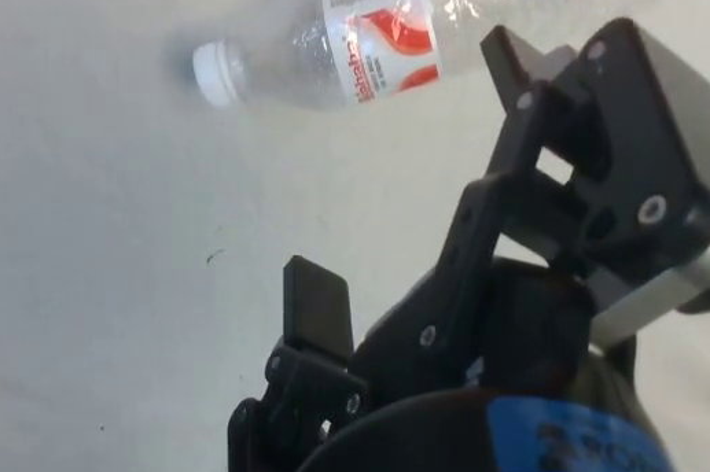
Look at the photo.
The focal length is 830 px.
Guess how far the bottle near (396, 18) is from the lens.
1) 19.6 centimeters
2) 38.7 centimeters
2) 38.7 centimeters
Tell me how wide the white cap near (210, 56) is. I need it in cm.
1.7 centimeters
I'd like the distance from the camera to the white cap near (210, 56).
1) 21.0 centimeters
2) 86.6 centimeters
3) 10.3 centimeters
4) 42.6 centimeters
4) 42.6 centimeters
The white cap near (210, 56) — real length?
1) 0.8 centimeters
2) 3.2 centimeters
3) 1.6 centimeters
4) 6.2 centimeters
2) 3.2 centimeters
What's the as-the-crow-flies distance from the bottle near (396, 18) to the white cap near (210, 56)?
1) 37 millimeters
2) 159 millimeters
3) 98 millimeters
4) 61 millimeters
3) 98 millimeters
